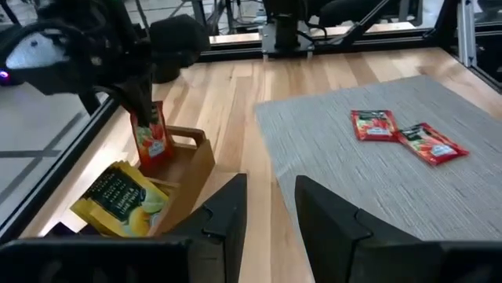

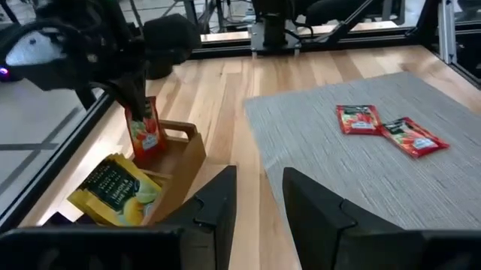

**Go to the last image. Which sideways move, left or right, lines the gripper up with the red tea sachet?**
Right.

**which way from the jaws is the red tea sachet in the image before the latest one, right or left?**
Right.

